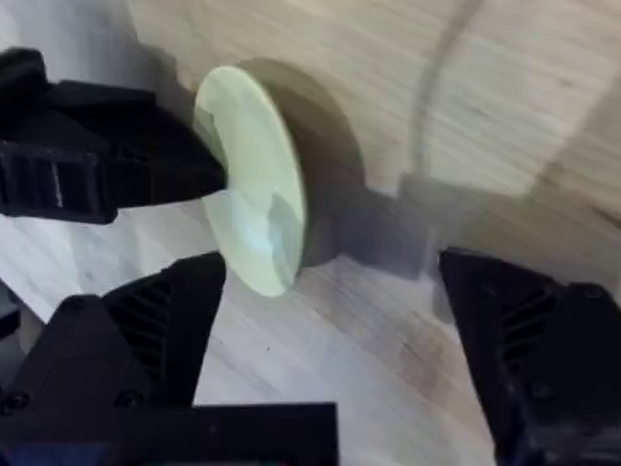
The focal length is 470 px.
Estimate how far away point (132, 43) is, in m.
0.277
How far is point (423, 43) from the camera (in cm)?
18.1
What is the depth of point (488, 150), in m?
0.183
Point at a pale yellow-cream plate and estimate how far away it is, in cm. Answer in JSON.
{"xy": [254, 177], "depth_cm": 23.6}
